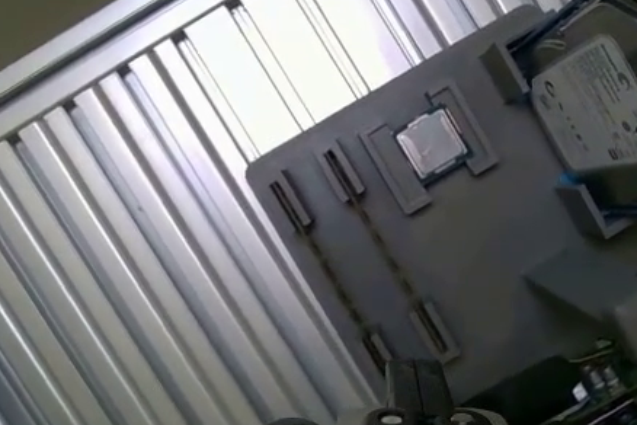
**Distance between the grey parts tray near (x=416, y=207) and the square silver processor near (x=432, y=143) please
I need it in centimeters.**
Straight line: 4 cm.

**Depth of the grey parts tray from the viewer (centimeters)?**
The grey parts tray sits about 34 cm away.

**How wide do my fingers need to spread to hold the square silver processor near (x=432, y=143) (centimeters)?**
3 cm

